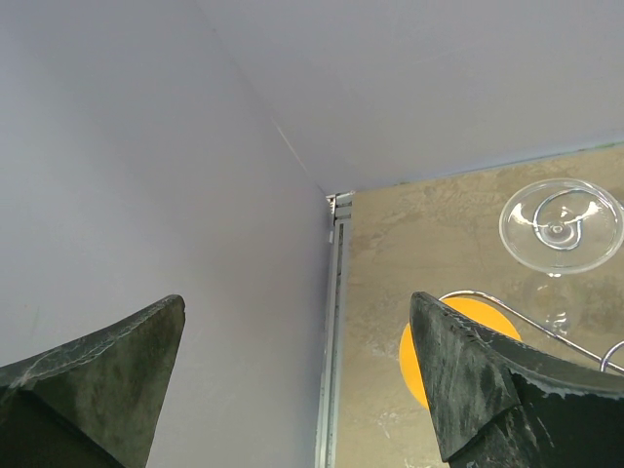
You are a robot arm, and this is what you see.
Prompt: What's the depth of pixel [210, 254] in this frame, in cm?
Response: 44.7 centimeters

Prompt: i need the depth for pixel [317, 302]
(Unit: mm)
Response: 705 millimeters

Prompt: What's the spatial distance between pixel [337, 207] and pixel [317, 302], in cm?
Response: 21.2 centimeters

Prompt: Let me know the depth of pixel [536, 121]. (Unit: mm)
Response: 598 millimeters

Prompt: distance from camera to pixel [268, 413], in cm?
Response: 51.3 centimeters

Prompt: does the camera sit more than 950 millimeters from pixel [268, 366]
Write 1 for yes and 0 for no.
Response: 0

